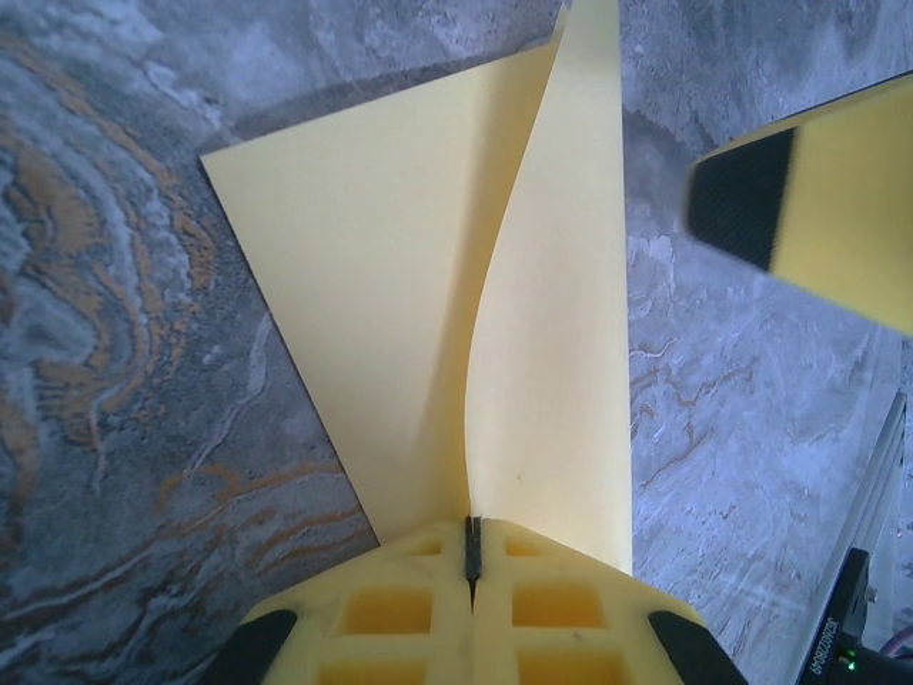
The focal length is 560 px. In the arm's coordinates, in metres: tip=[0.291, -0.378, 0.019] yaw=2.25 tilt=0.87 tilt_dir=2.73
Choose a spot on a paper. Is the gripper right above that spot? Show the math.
Paper: pixel (400, 287)
Spot straight below the gripper: (450, 544)
Gap right in the image: about -0.013 m
Gap up in the image: about 0.044 m
Image right, in the arm's axes = (cos(yaw), sin(yaw)) = (cos(2.25), sin(2.25)) = (-0.628, 0.778)
Image up, in the arm's axes = (-sin(yaw), cos(yaw)) = (-0.778, -0.628)
Move = gap right * image right + gap up * image up = -0.013 * (-0.628, 0.778) + 0.044 * (-0.778, -0.628) = (-0.026, -0.038) m
Target = tip + move = (0.291, -0.378) + (-0.026, -0.038) = (0.265, -0.416) m
Distance to move = sqrt((-0.026)^2 + (-0.038)^2) = 0.046 m
Lined up (within 0.02 m)? 0.046 >= 0.02, so no
